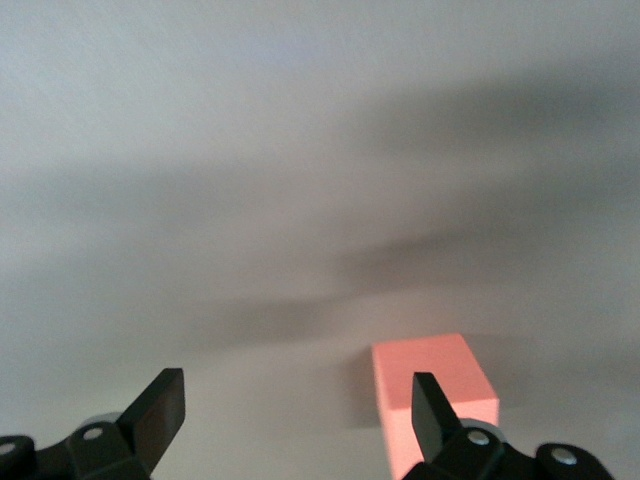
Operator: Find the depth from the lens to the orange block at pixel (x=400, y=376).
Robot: About 222 mm
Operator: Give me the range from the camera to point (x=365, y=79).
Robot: About 193 mm
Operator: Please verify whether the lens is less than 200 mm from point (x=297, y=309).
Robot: No
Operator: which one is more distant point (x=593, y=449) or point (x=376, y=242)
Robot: Point (x=593, y=449)
